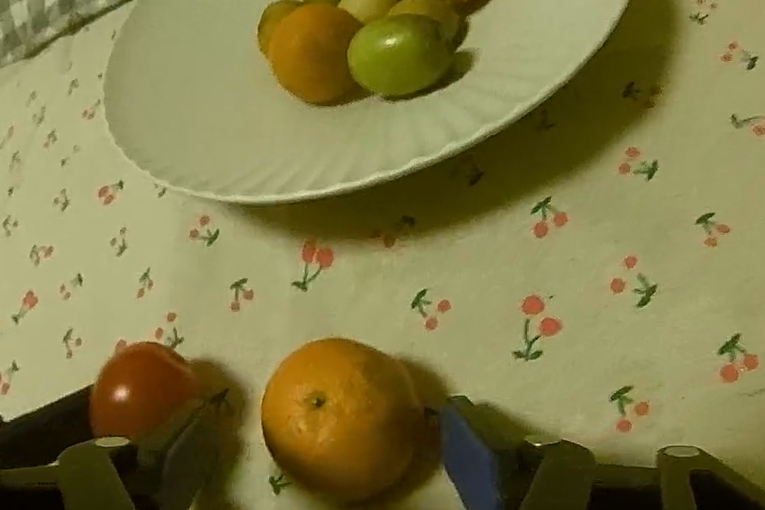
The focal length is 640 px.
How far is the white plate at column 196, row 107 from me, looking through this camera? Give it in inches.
It's roughly 9.4 in from the lens.
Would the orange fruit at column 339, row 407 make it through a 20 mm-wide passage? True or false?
false
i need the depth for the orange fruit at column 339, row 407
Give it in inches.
Around 5.8 in.
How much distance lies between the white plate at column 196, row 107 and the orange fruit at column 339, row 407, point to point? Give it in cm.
My estimate is 14.0 cm.
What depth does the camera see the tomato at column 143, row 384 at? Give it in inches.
The tomato at column 143, row 384 sits about 7.0 in away.
